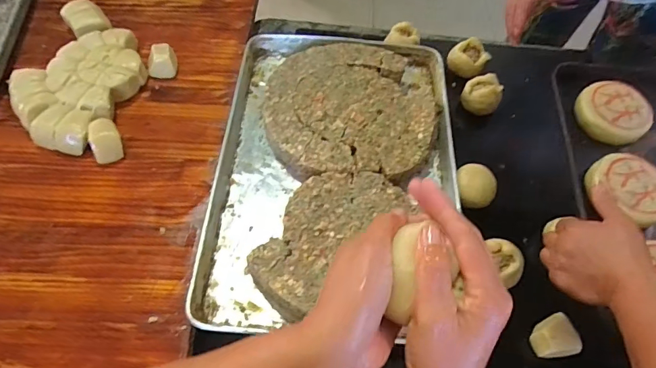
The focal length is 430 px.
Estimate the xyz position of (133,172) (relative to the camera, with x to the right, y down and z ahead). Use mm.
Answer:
(-322, -18, 716)

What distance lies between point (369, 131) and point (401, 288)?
19.87 inches

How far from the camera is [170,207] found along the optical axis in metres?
0.69

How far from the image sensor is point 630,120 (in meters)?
0.60

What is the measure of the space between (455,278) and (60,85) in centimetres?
77.3

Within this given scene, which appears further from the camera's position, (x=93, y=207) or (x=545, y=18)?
(x=545, y=18)

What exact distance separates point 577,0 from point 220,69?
0.98m

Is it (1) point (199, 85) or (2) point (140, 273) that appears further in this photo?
(1) point (199, 85)

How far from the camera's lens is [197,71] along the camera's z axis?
857 millimetres

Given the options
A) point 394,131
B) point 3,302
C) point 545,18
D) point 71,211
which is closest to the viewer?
point 3,302

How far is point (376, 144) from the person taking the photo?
2.459 ft

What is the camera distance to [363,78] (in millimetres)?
834

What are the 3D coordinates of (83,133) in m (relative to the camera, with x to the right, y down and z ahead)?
(-0.407, -0.085, 0.717)

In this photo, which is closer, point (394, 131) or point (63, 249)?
point (63, 249)

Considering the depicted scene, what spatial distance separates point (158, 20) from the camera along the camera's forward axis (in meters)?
0.92

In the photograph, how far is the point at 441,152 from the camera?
80.3 centimetres

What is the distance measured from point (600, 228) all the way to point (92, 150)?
28.78 inches

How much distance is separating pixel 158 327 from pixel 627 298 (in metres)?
0.56

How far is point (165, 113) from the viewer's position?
78.1cm

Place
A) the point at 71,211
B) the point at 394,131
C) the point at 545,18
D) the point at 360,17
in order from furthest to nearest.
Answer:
the point at 360,17 > the point at 545,18 > the point at 394,131 > the point at 71,211

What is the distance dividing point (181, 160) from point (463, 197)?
0.48 meters

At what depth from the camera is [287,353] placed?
0.846ft

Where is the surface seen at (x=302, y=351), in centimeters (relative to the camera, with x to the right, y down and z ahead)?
(-1.6, 10.0, 25.8)
